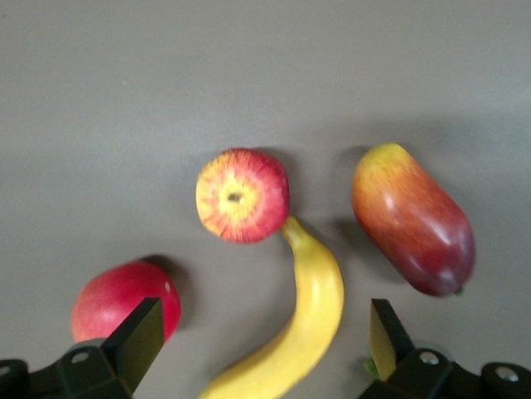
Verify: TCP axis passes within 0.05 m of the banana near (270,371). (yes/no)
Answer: No
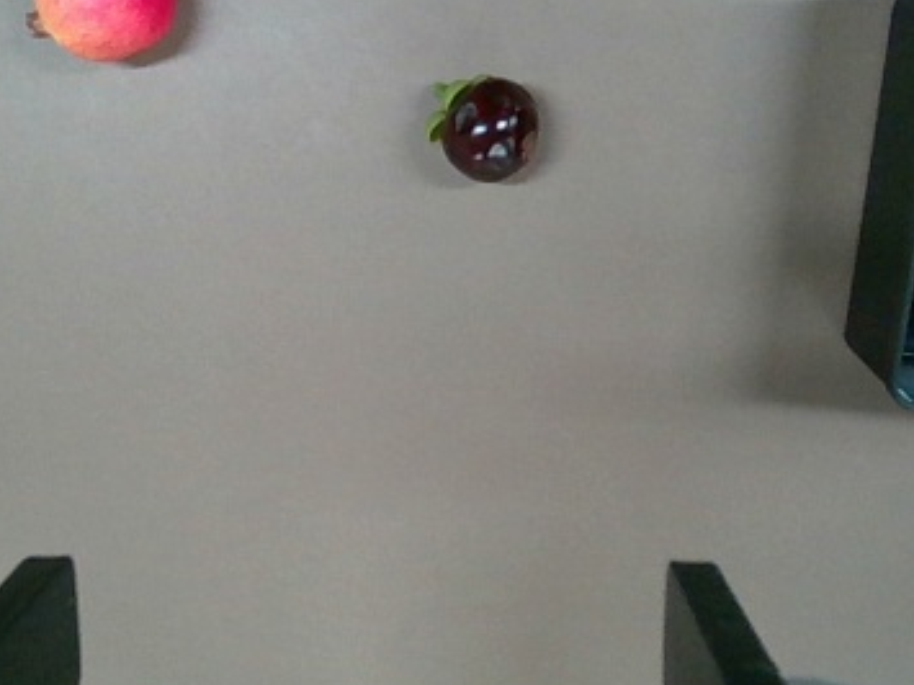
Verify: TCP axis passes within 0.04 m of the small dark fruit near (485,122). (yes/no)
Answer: No
